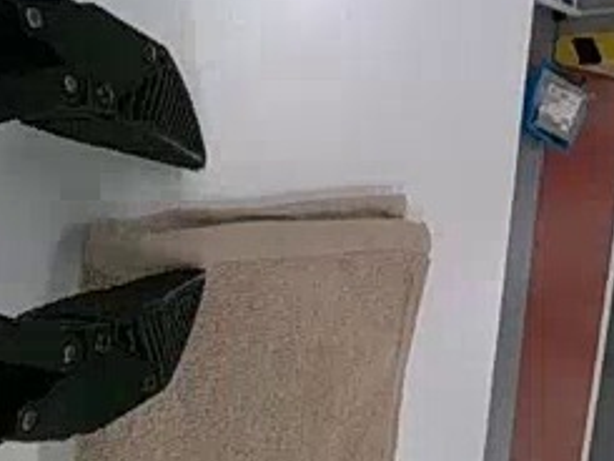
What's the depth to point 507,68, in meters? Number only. 0.331
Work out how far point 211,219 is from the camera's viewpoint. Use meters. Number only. 0.237
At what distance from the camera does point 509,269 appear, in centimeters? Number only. 198.2
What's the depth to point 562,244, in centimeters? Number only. 223.4
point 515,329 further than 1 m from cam yes
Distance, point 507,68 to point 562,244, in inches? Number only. 84.6
